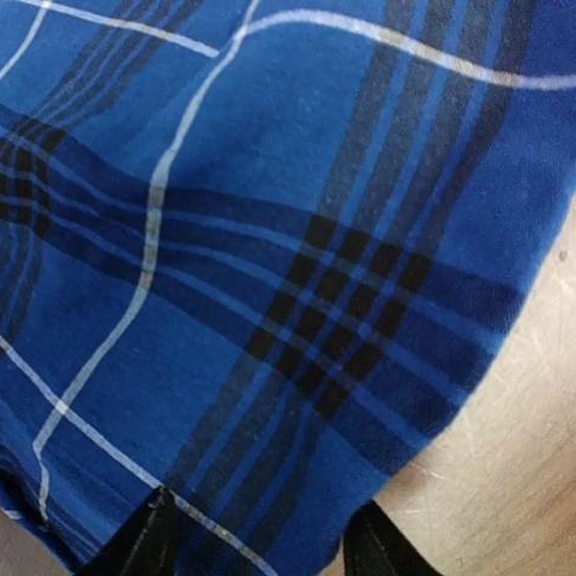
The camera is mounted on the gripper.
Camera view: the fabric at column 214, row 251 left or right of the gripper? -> Left.
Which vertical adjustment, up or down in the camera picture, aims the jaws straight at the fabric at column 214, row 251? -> Up.
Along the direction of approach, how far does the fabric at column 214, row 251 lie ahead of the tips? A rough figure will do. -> 38 mm.
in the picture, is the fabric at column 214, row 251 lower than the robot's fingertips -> No.
